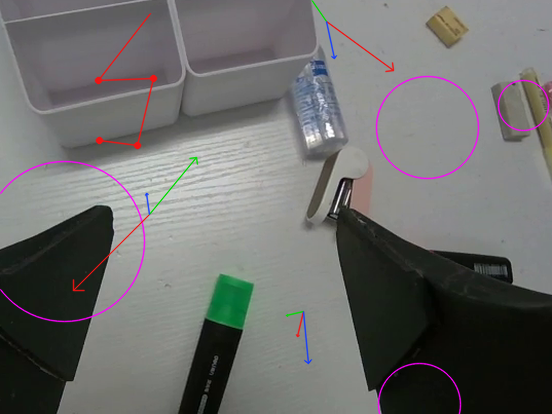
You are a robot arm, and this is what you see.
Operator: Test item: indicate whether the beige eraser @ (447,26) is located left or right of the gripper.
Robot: right
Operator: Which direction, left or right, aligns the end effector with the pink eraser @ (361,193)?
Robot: right
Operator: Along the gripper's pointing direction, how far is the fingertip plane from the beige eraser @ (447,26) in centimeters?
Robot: ~27.0 centimeters
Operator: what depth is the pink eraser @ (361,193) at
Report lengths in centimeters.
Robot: ~30.7 centimeters
